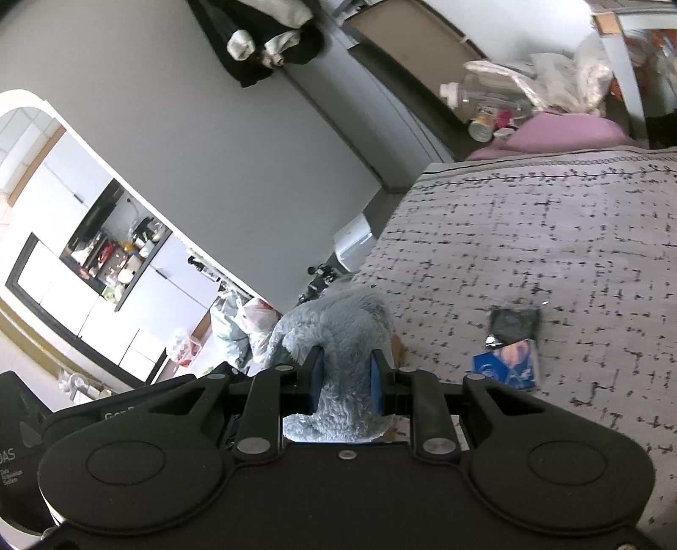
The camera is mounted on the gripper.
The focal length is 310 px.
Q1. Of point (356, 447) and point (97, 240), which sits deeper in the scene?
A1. point (97, 240)

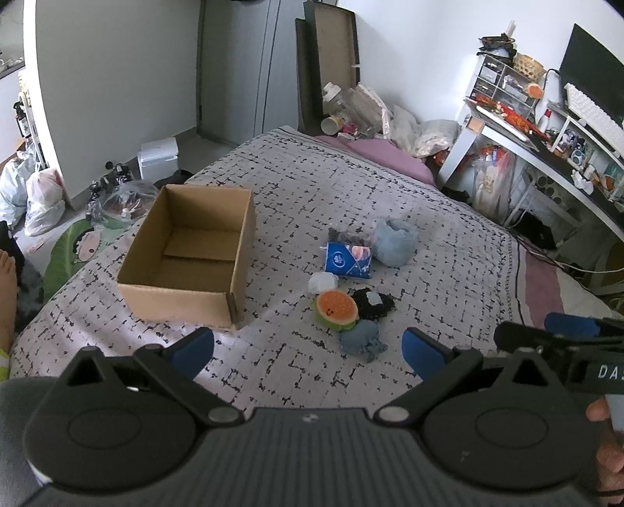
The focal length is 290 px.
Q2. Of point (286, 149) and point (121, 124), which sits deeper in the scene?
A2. point (121, 124)

